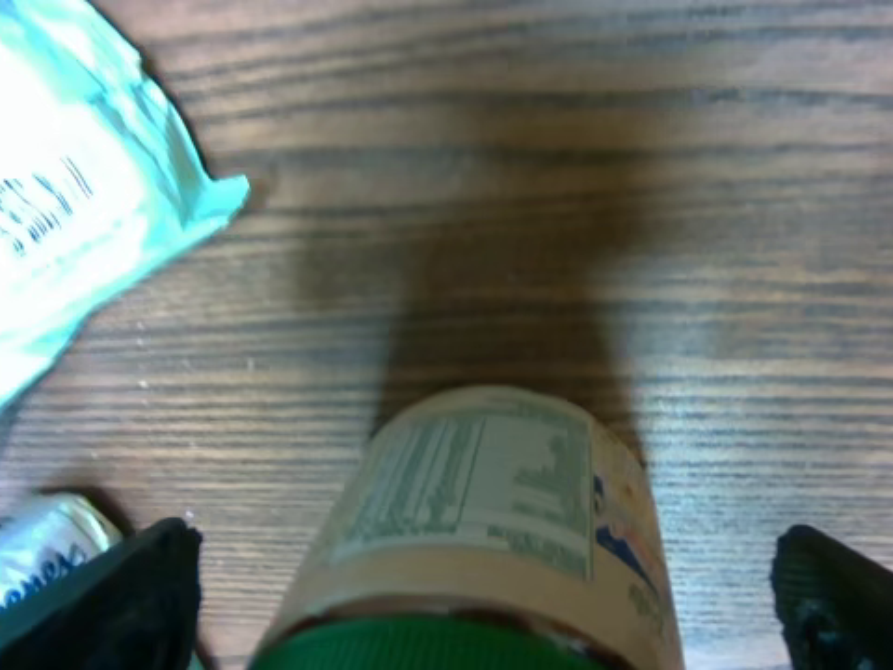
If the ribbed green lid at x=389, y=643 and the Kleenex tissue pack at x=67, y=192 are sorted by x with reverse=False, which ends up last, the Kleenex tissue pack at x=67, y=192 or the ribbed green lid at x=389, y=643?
the ribbed green lid

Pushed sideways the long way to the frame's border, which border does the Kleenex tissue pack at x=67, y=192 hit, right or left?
right

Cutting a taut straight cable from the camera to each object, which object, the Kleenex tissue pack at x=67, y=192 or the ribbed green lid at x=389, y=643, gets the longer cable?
the Kleenex tissue pack

